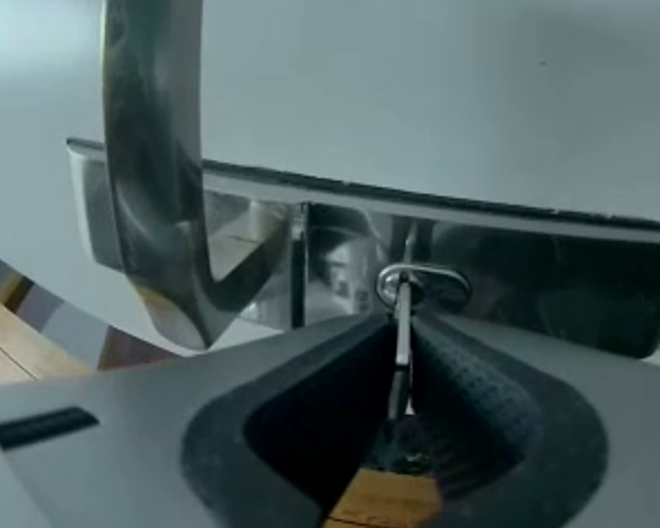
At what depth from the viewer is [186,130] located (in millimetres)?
87

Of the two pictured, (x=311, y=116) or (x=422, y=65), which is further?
(x=311, y=116)

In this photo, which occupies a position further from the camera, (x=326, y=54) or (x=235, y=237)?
(x=235, y=237)

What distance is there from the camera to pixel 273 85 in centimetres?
12.3

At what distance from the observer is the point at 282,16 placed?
108 mm

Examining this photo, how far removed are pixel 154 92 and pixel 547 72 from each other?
0.417 feet

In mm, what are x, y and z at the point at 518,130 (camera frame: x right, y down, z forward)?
(69, -47, 104)

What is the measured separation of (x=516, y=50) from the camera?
90mm

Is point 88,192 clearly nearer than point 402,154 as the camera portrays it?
No

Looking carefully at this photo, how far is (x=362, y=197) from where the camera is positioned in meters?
0.13

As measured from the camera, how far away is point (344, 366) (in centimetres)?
9.2

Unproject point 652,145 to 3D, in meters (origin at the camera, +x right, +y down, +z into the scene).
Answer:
(0.126, -0.038, 0.090)

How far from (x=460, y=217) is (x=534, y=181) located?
0.107 feet

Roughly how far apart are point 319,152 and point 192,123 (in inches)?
2.03

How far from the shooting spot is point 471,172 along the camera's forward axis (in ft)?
0.39

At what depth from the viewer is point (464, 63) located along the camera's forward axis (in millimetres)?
98

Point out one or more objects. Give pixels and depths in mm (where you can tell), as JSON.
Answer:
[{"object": "plate", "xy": [574, 259], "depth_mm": 118}, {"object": "key", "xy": [400, 357]}, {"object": "handle", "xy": [154, 90], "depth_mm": 75}, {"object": "oval keyhole", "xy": [418, 290], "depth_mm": 144}]

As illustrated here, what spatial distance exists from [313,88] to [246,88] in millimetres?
30
